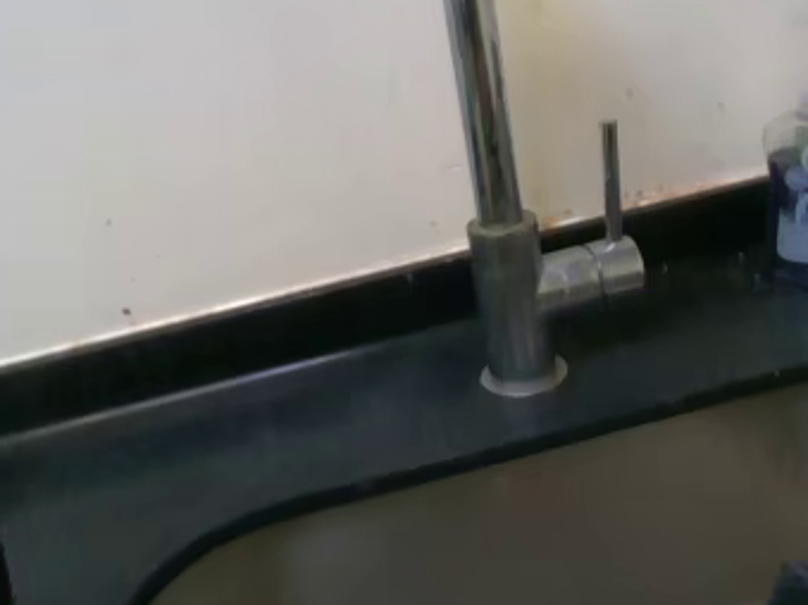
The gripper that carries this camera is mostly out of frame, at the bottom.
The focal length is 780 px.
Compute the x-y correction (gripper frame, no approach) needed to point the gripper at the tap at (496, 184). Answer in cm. 5.2 cm right and 6.0 cm down
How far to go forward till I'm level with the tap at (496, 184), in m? Roughly 0.323 m
